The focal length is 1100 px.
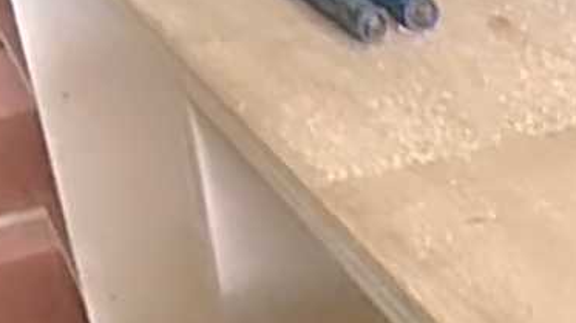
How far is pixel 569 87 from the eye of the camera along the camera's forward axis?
1.342 feet

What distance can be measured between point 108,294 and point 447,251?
105.4cm

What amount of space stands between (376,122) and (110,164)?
35.49 inches

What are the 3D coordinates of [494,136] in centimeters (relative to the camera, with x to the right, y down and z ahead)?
(7.1, -0.9, 37.7)

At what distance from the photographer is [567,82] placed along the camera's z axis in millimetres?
412

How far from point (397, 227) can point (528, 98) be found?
10.4 cm

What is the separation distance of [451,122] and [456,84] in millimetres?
34

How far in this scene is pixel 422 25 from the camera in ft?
1.573

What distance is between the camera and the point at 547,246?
308 mm

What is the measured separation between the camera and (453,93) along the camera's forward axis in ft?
1.355

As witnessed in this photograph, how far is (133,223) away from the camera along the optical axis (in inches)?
51.18

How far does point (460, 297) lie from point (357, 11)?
0.207 metres

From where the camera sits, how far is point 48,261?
1840 millimetres

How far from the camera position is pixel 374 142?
0.382 metres

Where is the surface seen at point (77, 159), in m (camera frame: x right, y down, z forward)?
(-0.229, -0.001, 1.253)

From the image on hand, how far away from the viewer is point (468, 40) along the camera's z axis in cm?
46.4

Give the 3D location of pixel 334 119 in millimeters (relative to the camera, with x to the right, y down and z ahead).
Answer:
(17, -15, 402)
